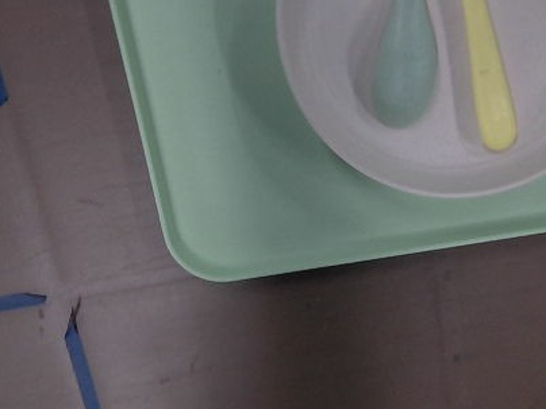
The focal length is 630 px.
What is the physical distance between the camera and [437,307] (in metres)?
0.39

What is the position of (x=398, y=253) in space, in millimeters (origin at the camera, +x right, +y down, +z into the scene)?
(75, 29, 375)

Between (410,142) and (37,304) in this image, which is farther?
(37,304)

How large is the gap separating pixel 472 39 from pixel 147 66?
0.18 m

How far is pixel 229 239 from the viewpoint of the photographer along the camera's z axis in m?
0.38

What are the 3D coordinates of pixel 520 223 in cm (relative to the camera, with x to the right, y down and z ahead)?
(15.1, 1.2, 37.9)

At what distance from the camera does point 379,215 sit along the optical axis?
0.38 meters

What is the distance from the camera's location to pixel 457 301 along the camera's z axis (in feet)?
1.29

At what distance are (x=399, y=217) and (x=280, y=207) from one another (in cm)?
7.2

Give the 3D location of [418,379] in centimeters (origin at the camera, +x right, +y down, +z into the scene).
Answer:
(9.5, 11.5, 40.3)

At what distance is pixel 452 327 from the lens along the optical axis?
0.40 meters

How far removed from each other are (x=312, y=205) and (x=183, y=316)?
0.357 ft

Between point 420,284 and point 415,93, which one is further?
point 420,284

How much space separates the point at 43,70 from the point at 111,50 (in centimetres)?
4.1

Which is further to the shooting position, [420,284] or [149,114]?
[420,284]

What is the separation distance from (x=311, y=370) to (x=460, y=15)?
9.17 inches

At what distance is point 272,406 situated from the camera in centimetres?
40.8

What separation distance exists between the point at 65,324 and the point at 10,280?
0.04 meters

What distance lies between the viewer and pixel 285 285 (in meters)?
0.39

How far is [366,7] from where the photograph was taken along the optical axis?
1.155ft

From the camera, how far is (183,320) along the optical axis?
0.40 m
